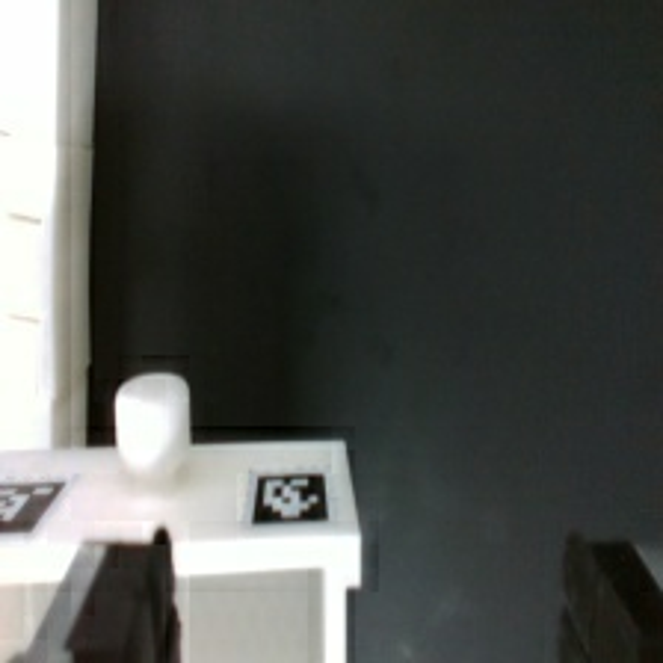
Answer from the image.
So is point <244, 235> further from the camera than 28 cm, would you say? No
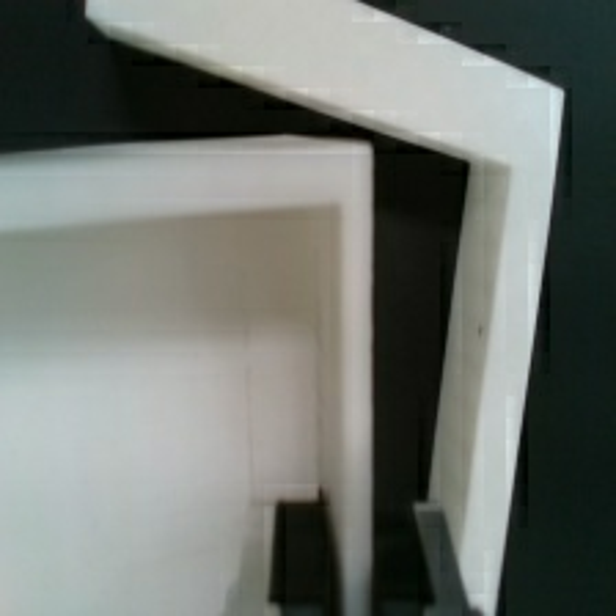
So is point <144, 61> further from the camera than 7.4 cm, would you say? Yes
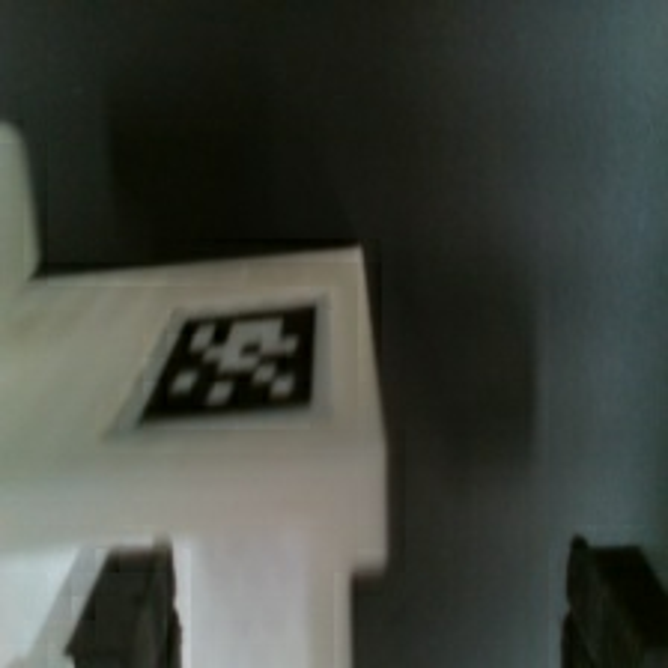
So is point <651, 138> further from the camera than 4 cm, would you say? Yes
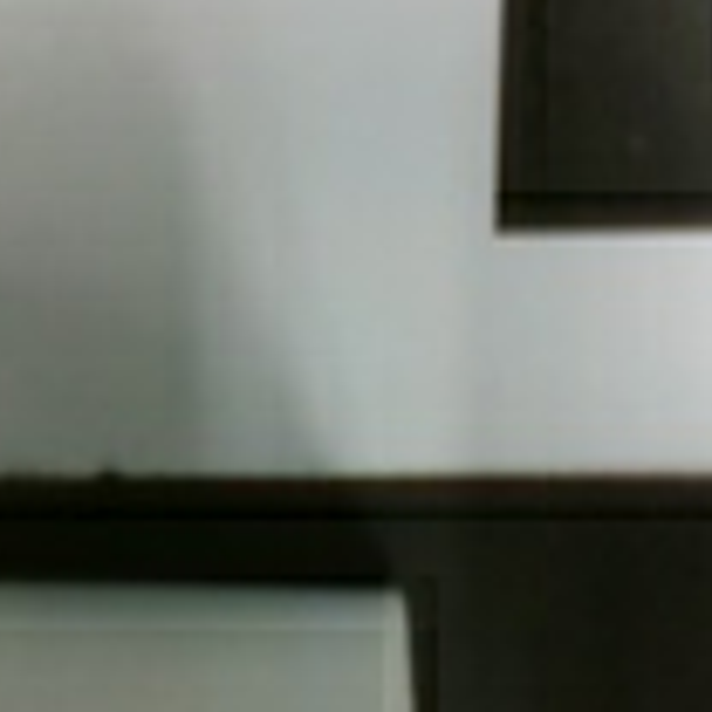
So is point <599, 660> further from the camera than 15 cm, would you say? No
